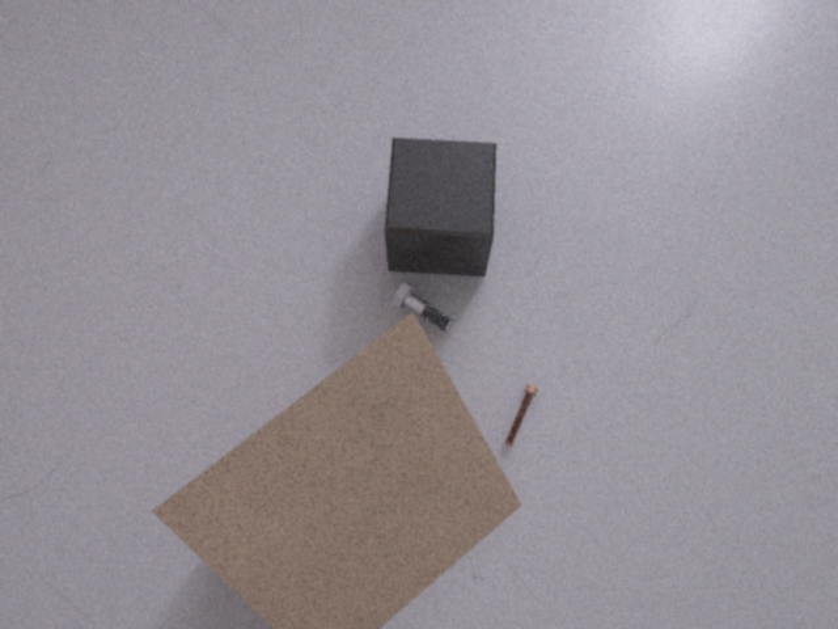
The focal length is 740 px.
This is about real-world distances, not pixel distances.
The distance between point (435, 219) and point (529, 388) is 69 mm.
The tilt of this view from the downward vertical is 19°.
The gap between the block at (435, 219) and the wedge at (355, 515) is 40 mm.
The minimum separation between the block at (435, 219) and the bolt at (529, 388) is 44 mm.
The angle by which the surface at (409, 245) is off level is 90°.
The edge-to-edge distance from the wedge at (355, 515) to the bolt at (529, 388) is 9 mm.
